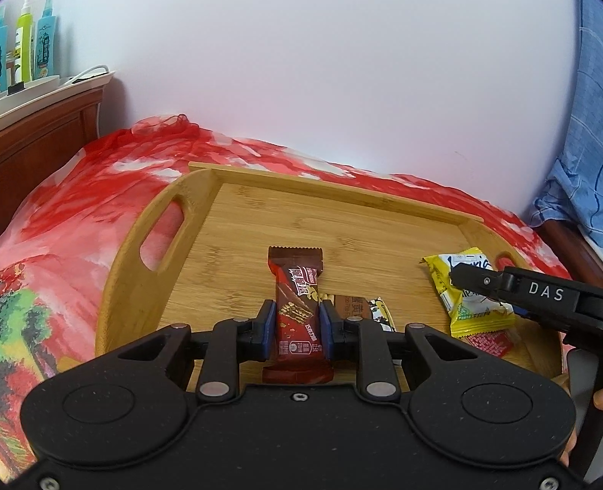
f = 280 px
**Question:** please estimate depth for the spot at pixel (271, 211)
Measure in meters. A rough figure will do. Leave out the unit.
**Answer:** 0.27

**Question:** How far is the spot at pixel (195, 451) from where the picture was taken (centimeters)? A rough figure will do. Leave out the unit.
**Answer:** 4

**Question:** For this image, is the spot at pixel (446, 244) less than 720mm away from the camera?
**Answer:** Yep.

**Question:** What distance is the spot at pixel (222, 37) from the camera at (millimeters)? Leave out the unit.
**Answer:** 377

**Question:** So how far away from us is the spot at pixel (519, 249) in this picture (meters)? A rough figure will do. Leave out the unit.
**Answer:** 0.36

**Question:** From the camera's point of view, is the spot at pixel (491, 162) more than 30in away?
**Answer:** Nope.

